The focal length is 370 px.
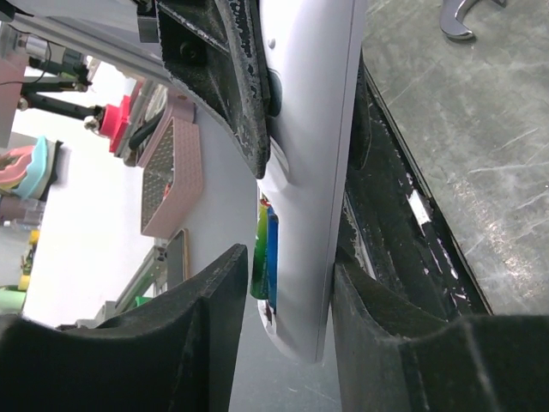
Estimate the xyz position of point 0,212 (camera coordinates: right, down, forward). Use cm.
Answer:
(-179.7, 4.2, 255.7)

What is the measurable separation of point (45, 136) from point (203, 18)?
10.938 ft

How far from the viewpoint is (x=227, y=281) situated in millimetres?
109

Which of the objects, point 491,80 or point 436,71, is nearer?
point 491,80

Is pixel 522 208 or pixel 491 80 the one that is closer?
pixel 522 208

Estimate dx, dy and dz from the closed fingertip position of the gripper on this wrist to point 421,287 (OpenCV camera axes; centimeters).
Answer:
(10.0, 4.0, 10.9)

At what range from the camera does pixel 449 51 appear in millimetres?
282

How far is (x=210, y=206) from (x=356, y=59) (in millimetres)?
526

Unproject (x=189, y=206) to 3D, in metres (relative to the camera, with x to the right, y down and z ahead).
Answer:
(-0.148, 0.001, 0.664)

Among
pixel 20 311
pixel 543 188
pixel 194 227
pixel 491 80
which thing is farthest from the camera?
pixel 20 311

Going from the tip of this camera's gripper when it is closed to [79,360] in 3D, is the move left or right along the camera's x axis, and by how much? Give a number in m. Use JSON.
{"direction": "left", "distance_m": 0.028}

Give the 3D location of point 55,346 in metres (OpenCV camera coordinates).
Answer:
(-0.023, 0.015, 0.041)

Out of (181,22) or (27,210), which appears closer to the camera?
(181,22)

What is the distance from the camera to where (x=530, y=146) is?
217mm

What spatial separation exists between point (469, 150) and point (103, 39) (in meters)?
0.599

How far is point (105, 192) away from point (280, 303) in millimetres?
2841

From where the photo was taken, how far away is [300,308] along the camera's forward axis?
133 mm

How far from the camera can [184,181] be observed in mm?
631

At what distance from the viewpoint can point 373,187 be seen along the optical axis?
31.7 centimetres

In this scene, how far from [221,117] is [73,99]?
146.2cm

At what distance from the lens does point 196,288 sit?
96mm

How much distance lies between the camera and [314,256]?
0.120 m

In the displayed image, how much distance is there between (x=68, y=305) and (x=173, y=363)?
8.297ft

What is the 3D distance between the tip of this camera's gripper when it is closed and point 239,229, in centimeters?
35.5

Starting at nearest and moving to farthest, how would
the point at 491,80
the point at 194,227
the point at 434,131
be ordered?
the point at 491,80
the point at 434,131
the point at 194,227

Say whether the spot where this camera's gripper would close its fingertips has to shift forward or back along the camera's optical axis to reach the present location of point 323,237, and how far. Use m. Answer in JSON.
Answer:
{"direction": "back", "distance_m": 0.033}

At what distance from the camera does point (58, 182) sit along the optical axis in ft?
8.949
